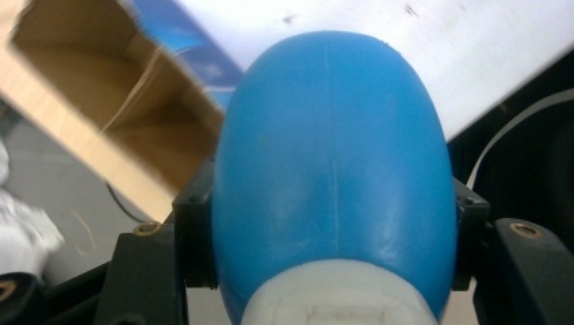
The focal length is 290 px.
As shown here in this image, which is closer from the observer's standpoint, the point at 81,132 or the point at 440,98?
the point at 440,98

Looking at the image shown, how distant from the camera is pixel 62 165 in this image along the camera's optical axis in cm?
120.5

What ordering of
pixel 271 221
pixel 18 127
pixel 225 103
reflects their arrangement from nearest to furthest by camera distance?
pixel 271 221 < pixel 225 103 < pixel 18 127

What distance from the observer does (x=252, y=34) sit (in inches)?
14.51

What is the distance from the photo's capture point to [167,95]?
13.15 inches

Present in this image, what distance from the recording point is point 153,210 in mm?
495

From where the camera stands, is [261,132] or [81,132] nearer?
[261,132]

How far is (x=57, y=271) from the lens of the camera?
4.621 feet

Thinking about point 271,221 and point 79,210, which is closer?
point 271,221

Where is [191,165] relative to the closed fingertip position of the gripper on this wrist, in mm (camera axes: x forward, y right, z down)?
(212, -115, -2)

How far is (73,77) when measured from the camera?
0.278m

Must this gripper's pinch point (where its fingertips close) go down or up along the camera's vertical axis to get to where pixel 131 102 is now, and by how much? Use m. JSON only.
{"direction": "up", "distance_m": 0.058}

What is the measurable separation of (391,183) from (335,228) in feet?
0.054

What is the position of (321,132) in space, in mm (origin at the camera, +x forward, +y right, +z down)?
(69, 8, -7)

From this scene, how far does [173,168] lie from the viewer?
0.975 ft

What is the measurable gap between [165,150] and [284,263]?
276 mm

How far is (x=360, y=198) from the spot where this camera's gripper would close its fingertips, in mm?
49

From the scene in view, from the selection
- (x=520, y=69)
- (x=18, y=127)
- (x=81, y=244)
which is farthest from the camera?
(x=81, y=244)

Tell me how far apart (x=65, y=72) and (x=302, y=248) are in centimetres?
31.6

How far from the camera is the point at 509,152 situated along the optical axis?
43.6 centimetres

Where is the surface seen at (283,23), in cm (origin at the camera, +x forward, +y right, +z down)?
(36.0, -0.3, -17.1)

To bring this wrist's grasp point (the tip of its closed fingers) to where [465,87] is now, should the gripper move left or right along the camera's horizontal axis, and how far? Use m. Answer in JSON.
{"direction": "right", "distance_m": 0.214}

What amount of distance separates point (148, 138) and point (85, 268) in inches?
57.42

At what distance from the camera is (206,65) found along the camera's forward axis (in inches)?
10.96

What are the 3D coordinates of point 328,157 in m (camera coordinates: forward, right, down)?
(0.067, 0.010, -0.001)

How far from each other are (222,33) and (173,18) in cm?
7.8

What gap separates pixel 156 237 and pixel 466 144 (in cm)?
52.2
